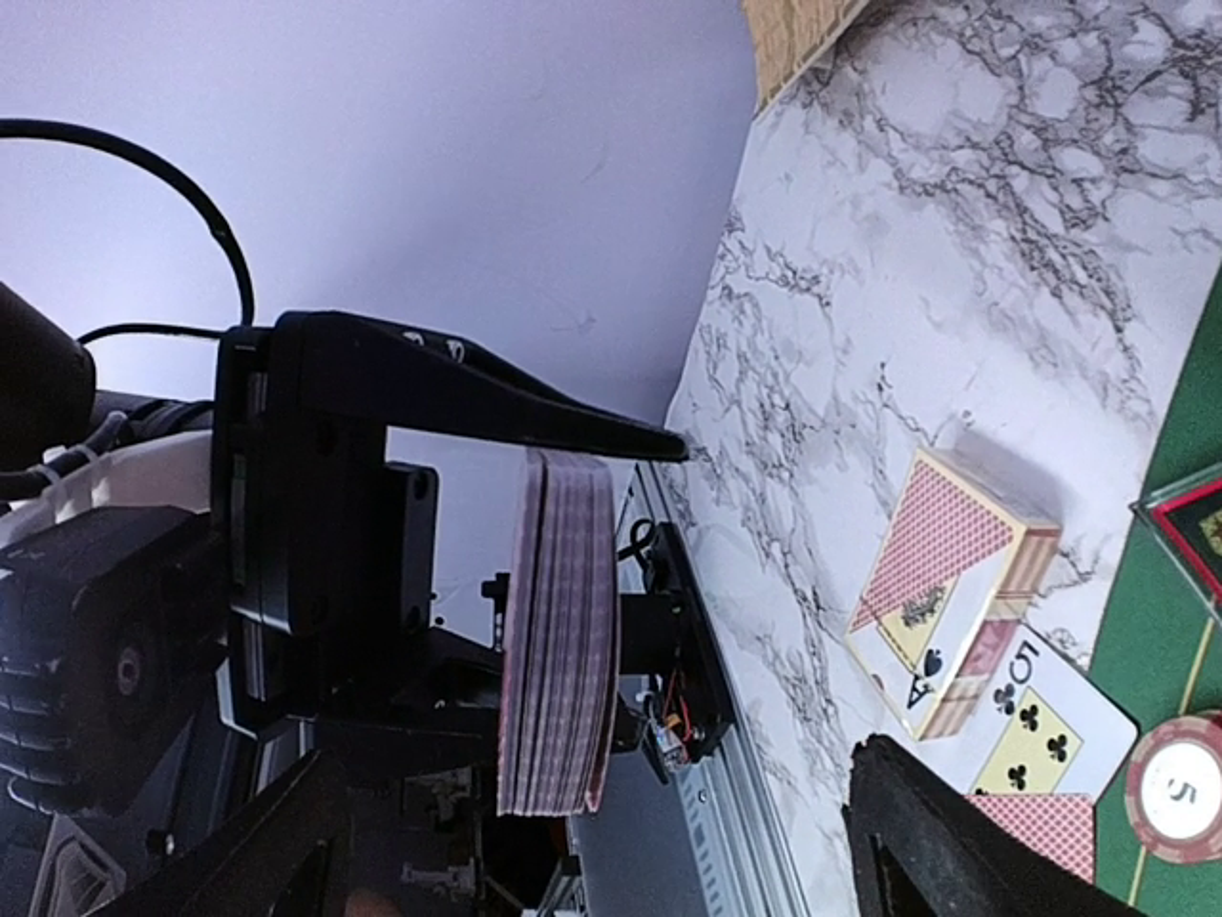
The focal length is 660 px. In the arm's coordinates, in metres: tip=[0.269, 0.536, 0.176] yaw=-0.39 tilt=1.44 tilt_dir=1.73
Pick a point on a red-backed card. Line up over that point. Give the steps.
Red-backed card: pixel (1054, 826)
Where the gripper would land: (602, 786)
Gap right in the picture: about -0.045 m (measured in the arm's xy plane; from this camera angle, the point appears right of the landing spot)
Gap up in the picture: about -0.027 m
Picture right, in the arm's axes = (cos(yaw), sin(yaw)) = (cos(-0.39), sin(-0.39)) = (0.925, -0.380)
Picture up, in the arm's axes = (-sin(yaw), cos(yaw)) = (0.380, 0.925)
Move = gap right * picture right + gap up * picture up = -0.045 * (0.925, -0.380) + (-0.027) * (0.380, 0.925) = (-0.052, -0.008) m
Target = tip + move = (0.269, 0.536) + (-0.052, -0.008) = (0.217, 0.528) m
Length of the move = sqrt((-0.052)^2 + (-0.008)^2) = 0.053 m
Lined up before moving (within 0.02 m)? 0.053 >= 0.02, so no
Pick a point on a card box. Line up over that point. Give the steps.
Card box: pixel (965, 554)
Where the gripper would land: (602, 786)
Gap right in the picture: about -0.045 m (measured in the arm's xy plane; from this camera angle, the point appears right of the landing spot)
Gap up in the picture: about 0.068 m
Picture right, in the arm's axes = (cos(yaw), sin(yaw)) = (cos(-0.39), sin(-0.39)) = (0.925, -0.380)
Picture up, in the arm's axes = (-sin(yaw), cos(yaw)) = (0.380, 0.925)
Move = gap right * picture right + gap up * picture up = -0.045 * (0.925, -0.380) + 0.068 * (0.380, 0.925) = (-0.016, 0.080) m
Target = tip + move = (0.269, 0.536) + (-0.016, 0.080) = (0.253, 0.616) m
Length of the move = sqrt((-0.016)^2 + 0.080^2) = 0.082 m
Lined up before moving (within 0.02 m)? 0.082 >= 0.02, so no
